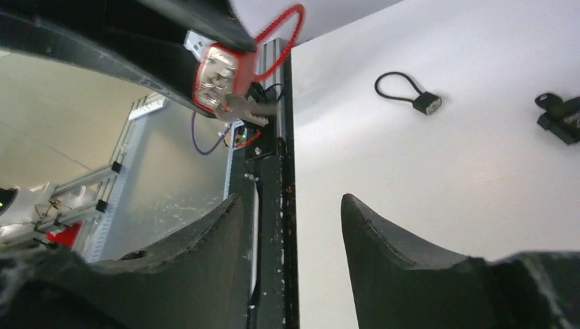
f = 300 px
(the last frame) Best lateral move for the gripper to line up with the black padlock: right.
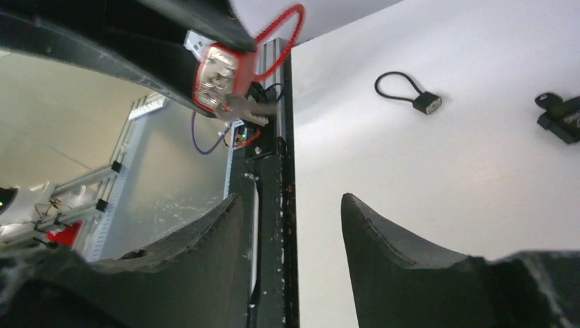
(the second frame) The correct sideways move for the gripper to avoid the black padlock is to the left.
